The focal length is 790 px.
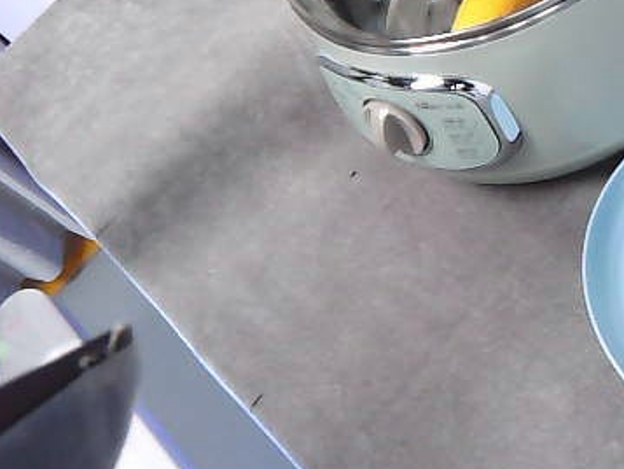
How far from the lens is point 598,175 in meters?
0.43

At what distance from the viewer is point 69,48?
0.78 meters

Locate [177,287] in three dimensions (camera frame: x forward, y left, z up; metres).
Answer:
(0.553, 0.090, -0.036)

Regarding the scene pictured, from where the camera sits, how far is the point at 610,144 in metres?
0.40

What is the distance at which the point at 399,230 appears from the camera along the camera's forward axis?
48.3cm

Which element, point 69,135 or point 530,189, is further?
point 69,135

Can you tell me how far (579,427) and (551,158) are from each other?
0.14 metres

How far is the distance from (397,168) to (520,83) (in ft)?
0.51

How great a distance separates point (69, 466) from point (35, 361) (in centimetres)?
48.5

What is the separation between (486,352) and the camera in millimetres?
414

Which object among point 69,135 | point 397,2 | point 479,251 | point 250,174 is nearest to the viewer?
point 479,251

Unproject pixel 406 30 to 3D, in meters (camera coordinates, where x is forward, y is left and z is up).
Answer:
(0.489, -0.059, 0.129)

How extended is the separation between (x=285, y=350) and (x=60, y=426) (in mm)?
375

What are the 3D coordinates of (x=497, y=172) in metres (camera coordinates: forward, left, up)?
(0.416, -0.100, 0.033)

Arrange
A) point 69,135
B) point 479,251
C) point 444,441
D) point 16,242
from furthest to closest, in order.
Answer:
point 16,242 → point 69,135 → point 479,251 → point 444,441

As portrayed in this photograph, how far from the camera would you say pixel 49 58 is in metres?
0.79

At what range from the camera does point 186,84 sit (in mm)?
665

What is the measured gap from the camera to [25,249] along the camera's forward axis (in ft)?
5.64

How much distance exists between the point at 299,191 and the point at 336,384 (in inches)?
5.75

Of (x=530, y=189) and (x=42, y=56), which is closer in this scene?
(x=530, y=189)

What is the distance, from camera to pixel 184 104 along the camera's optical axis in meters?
0.65

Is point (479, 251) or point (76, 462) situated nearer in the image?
point (76, 462)

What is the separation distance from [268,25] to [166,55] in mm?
101
